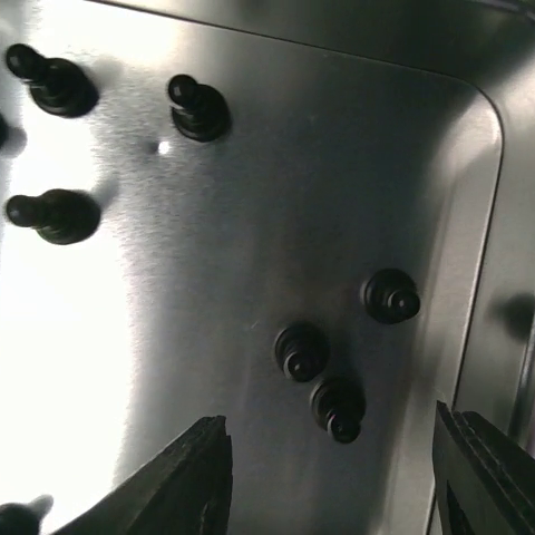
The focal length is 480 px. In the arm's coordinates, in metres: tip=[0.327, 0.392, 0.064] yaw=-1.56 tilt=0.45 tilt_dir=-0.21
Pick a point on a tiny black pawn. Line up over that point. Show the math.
Tiny black pawn: pixel (64, 91)
Where the gripper would land: (329, 391)
Error right in the picture ≈ -0.070 m
Error up in the picture ≈ 0.081 m
Picture right, in the arm's axes = (cos(yaw), sin(yaw)) = (cos(-1.56), sin(-1.56)) = (0.011, -1.000)
Picture up, in the arm's axes = (-sin(yaw), cos(yaw)) = (1.000, 0.011)
Move = error right × picture right + error up × picture up = -0.070 × (0.011, -1.000) + 0.081 × (1.000, 0.011) = (0.080, 0.071) m
New position = tip + move = (0.327, 0.392) + (0.080, 0.071) = (0.407, 0.463) m
Length of the move = √(0.080² + 0.071²) = 0.107 m
Lined up already (within 0.02 m)? 0.107 ≥ 0.02, so no
